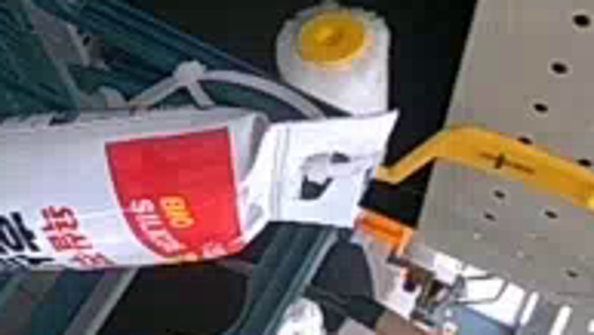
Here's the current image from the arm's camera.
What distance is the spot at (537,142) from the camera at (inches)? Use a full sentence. The camera sees the spot at (537,142) at a depth of 13.9 inches.
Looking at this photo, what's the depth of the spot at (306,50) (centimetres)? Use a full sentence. The distance between the lens and the spot at (306,50) is 26.1 centimetres.
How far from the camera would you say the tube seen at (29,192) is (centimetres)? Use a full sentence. The distance between the lens and the tube seen at (29,192) is 9.0 centimetres.
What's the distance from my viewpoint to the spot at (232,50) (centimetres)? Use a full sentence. Looking through the camera, the spot at (232,50) is about 44.7 centimetres away.
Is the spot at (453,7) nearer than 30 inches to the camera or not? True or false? True
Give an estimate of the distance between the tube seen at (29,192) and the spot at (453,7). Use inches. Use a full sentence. Measured point to point, the tube seen at (29,192) and the spot at (453,7) are 10.7 inches apart.
